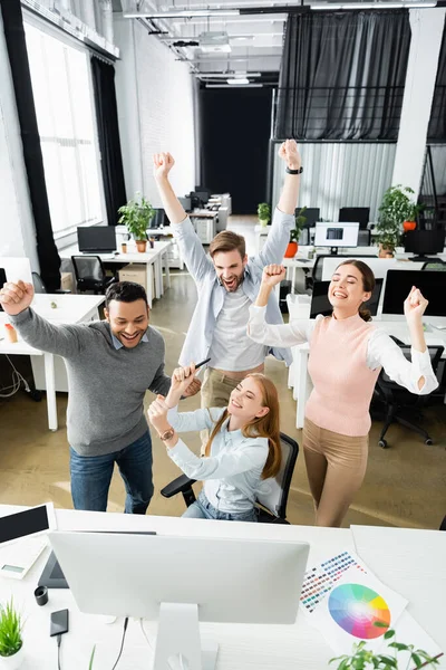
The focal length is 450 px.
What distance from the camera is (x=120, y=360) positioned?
75.0 inches

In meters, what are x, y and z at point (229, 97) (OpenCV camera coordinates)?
(0.21, -8.16, 15.45)

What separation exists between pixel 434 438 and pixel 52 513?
120 inches

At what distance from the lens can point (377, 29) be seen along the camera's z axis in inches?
329

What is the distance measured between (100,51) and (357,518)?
7.89 m

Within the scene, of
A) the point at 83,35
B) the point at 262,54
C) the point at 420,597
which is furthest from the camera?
the point at 262,54

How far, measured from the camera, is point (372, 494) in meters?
2.99

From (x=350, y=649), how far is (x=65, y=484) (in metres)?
2.25

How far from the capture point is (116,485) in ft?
9.95

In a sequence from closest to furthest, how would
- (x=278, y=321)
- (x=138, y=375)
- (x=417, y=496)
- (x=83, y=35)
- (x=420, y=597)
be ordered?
(x=420, y=597), (x=138, y=375), (x=278, y=321), (x=417, y=496), (x=83, y=35)

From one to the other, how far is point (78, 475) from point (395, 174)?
28.5 feet

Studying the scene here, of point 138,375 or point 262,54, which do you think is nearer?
point 138,375

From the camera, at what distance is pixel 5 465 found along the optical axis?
3234 mm

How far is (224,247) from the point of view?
83.2 inches

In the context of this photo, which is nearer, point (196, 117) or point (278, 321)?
point (278, 321)

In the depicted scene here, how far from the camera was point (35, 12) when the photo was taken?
17.9ft

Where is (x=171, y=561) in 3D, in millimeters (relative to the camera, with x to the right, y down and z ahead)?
(-125, 543, 1079)

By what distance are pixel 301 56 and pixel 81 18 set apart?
4.21 m

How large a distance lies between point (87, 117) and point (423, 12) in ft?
20.1

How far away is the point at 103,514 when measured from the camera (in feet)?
5.85

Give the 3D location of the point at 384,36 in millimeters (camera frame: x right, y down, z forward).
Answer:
(3007, -5566, 8375)

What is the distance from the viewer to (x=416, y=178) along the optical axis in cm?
868

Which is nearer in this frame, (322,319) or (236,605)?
(236,605)
